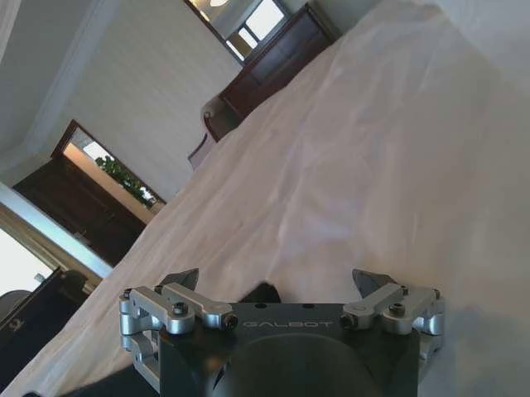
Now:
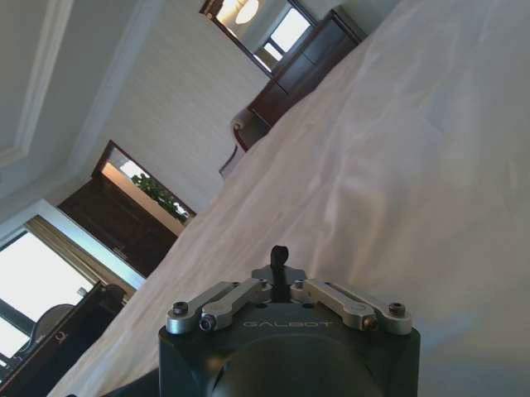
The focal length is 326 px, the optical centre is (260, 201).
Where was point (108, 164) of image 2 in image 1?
[71, 144]
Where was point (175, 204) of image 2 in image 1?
[142, 189]
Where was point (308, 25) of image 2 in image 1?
[282, 15]
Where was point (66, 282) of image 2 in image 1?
[22, 267]
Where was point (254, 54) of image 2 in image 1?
[227, 40]
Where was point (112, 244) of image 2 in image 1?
[73, 228]
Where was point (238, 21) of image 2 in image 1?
[211, 4]
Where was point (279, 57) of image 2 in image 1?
[253, 44]
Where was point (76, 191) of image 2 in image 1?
[34, 172]
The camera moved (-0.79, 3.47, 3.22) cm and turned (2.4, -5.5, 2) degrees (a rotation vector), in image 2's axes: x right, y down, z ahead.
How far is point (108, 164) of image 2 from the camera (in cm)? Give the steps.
Same point in image 1: (71, 144)
Lens distortion: small
With the camera's turn undone = (71, 144) rotated by (-2.4, 5.5, -2) degrees = (110, 166)
Shift in x = 110 − 108 = 2 px, too small to triangulate
Depth by eye ≈ 511.6 cm
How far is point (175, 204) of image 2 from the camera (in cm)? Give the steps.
Same point in image 1: (142, 189)
Lens distortion: small
With the camera's turn undone = (142, 189) rotated by (-2.4, 5.5, -2) degrees = (176, 206)
Shift in y = 206 − 204 = 2 px, too small to triangulate
Depth by eye ≈ 589.0 cm
